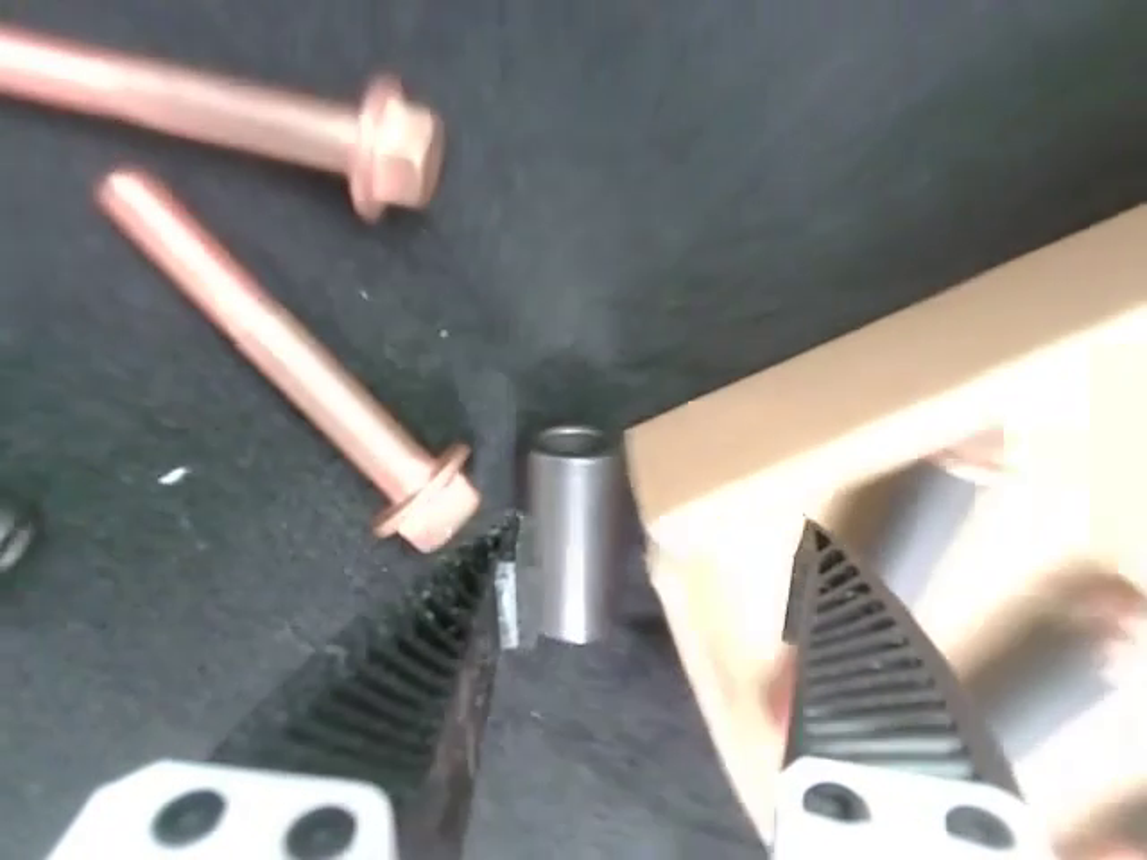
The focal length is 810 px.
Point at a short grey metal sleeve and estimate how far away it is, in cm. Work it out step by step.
Position in the image: (576, 473)
Edges: (575, 425), (575, 642)
Span in the image = 642 − 425 = 217 px
Real span ≈ 4.1 cm
Distance from the camera = focal length × real span / span in the image = 810 × 4.1 / 217 = 15.3 cm
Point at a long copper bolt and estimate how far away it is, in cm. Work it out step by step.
Position in the image: (432, 493)
Edges: (134, 243), (462, 524)
Span in the image = √((462 − 134)² + (524 − 243)²) = 432 px
Real span ≈ 7.5 cm
Distance from the camera = focal length × real span / span in the image = 810 × 7.5 / 432 = 14.1 cm
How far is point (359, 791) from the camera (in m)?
0.076
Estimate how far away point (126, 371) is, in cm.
14.9
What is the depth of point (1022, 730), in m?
0.156
